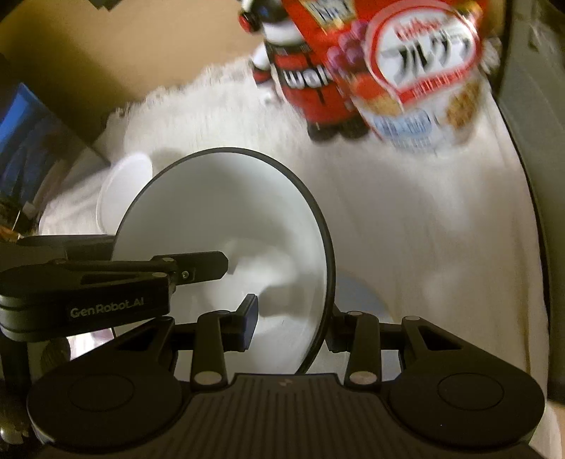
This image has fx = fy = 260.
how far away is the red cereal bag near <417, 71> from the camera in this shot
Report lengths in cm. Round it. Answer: 19 cm
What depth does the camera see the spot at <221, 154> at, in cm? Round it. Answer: 14 cm
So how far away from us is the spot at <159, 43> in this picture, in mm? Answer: 300 mm
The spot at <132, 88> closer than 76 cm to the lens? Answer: yes
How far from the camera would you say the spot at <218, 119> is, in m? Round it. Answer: 0.37 m
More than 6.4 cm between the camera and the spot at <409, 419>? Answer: no
